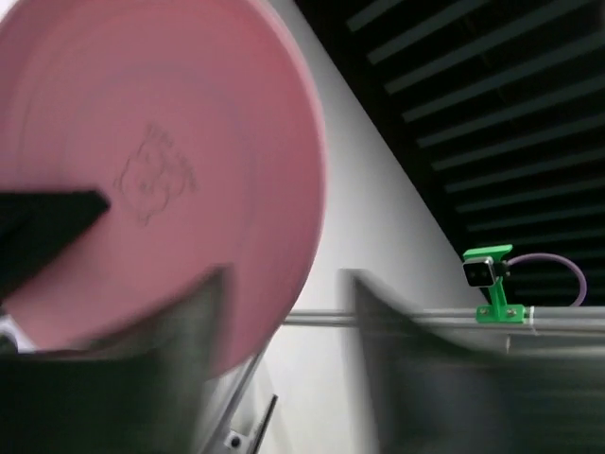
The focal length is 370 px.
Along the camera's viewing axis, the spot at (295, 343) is 1167 mm out.
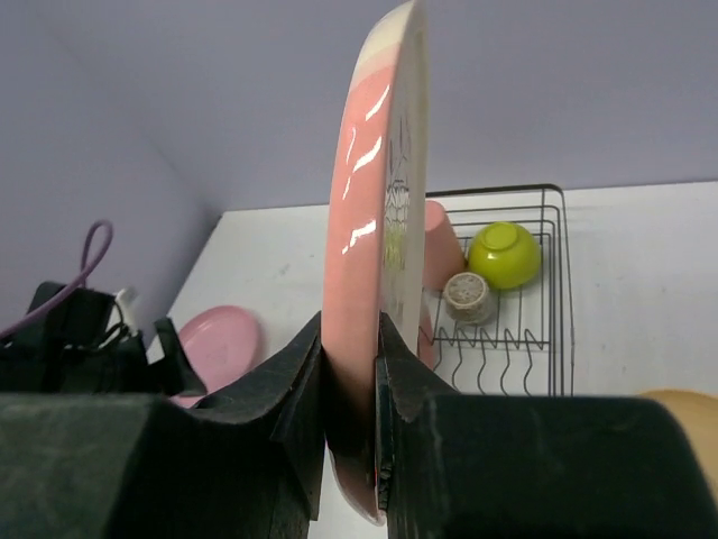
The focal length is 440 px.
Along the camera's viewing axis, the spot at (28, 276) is 727 mm out.
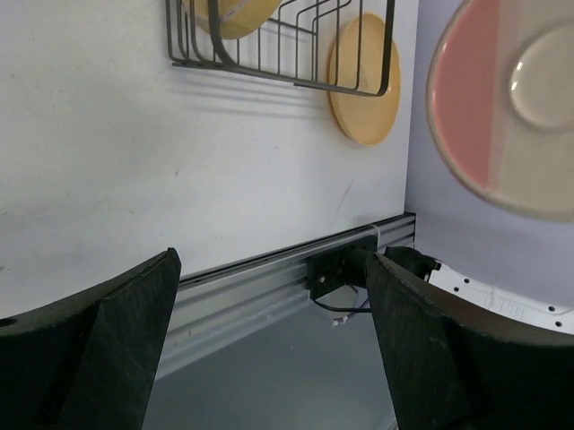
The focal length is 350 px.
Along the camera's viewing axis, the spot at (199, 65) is 348 mm out.
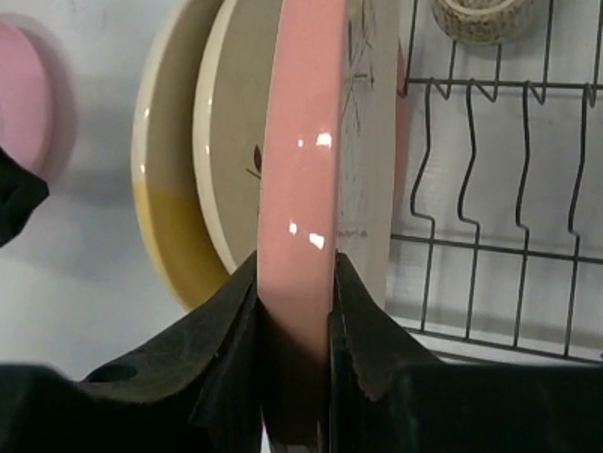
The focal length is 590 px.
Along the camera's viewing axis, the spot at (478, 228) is 400 mm out.
